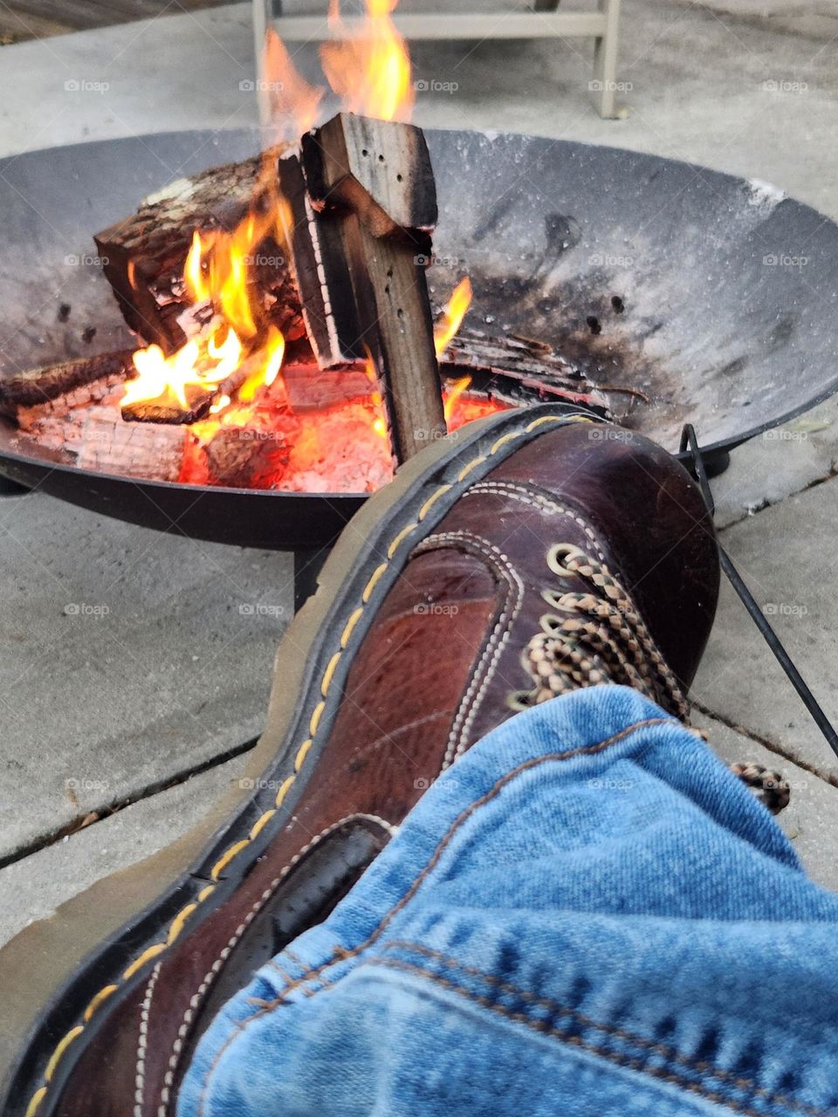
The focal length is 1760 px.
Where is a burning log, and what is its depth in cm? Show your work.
Pixel: (370, 260)
Endpoints: (340, 113), (407, 458)
Apparent size = √((407 − 340)² + (458 − 113)²) = 351 px
Real size ≈ 30.4 cm
Depth = focal length × real size / apparent size = 1760 × 30.4 / 351 = 152.4 cm
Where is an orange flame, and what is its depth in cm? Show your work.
Pixel: (446, 338)
Endpoints: (448, 426), (461, 279)
Apparent size = √((461 − 448)² + (426 − 279)²) = 148 px
Real size ≈ 14.7 cm
Depth = focal length × real size / apparent size = 1760 × 14.7 / 148 = 174.8 cm
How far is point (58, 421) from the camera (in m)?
1.624
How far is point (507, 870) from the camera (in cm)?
97.3
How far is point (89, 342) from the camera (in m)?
1.714
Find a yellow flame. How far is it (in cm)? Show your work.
Pixel: (182, 370)
Endpoints: (126, 387), (240, 351)
Apparent size = √((240 − 126)² + (387 − 351)²) = 120 px
Real size ≈ 11.0 cm
Depth = focal length × real size / apparent size = 1760 × 11.0 / 120 = 161.3 cm
